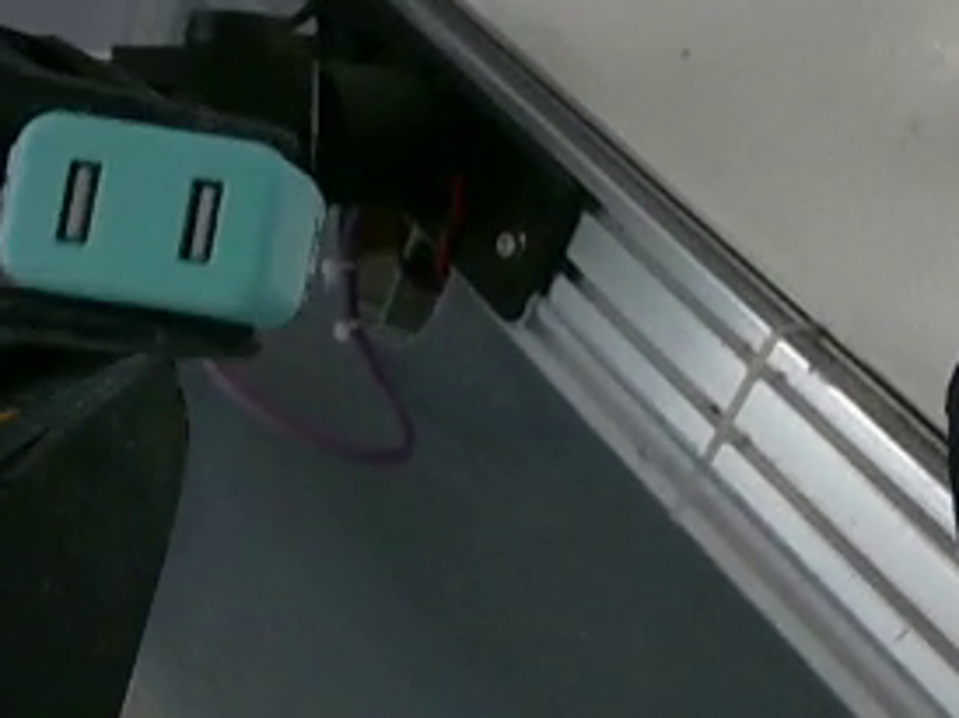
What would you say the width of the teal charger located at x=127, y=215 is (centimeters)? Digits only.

2.6

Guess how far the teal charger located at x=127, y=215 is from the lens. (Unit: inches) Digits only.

8.0

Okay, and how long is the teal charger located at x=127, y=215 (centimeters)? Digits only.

4.5

